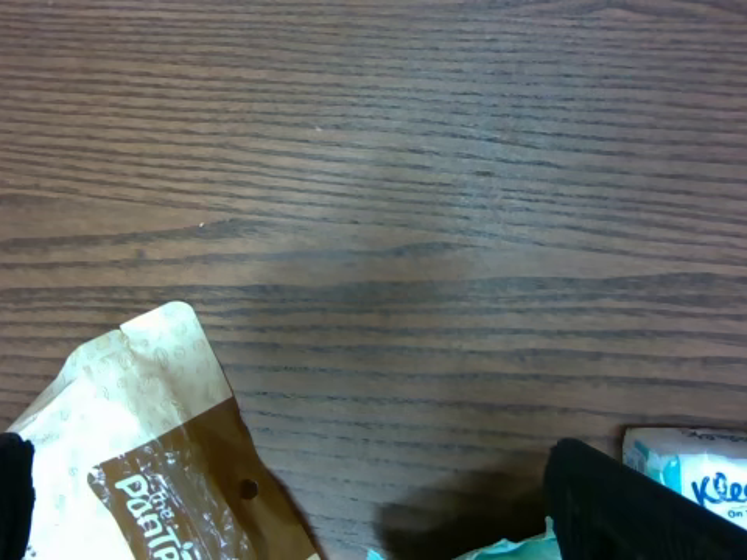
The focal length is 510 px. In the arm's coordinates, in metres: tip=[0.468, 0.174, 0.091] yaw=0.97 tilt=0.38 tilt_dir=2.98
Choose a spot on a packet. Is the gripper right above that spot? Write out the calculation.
Packet: at (157, 489)
Going straight down, the gripper lands at: (347, 350)
Error right in the image ≈ -0.067 m
Error up in the image ≈ -0.051 m
Image right, in the arm's axes = (cos(yaw), sin(yaw)) = (cos(0.97), sin(0.97)) = (0.565, 0.825)
Image up, in the arm's axes = (-sin(yaw), cos(yaw)) = (-0.825, 0.565)
Move = error right × image right + error up × image up = -0.067 × (0.565, 0.825) + (-0.051) × (-0.825, 0.565) = (0.004, -0.084) m
Goal = tip + move = (0.468, 0.174) + (0.004, -0.084) = (0.472, 0.090) m
Distance to move = √(0.004² + (-0.084)²) = 0.084 m
Lined up (within 0.02 m)? 0.084 ≥ 0.02, so no
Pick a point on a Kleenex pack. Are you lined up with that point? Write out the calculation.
Kleenex pack: at (735, 472)
Going straight down, the gripper lands at: (347, 350)
Error right in the image ≈ 0.113 m
Error up in the image ≈ -0.024 m
Image right, in the arm's axes = (cos(yaw), sin(yaw)) = (cos(0.97), sin(0.97)) = (0.565, 0.825)
Image up, in the arm's axes = (-sin(yaw), cos(yaw)) = (-0.825, 0.565)
Move = error right × image right + error up × image up = 0.113 × (0.565, 0.825) + (-0.024) × (-0.825, 0.565) = (0.084, 0.080) m
Goal = tip + move = (0.468, 0.174) + (0.084, 0.080) = (0.552, 0.254) m
Distance to move = √(0.084² + 0.080²) = 0.116 m
Lined up (within 0.02 m)? 0.116 ≥ 0.02, so no
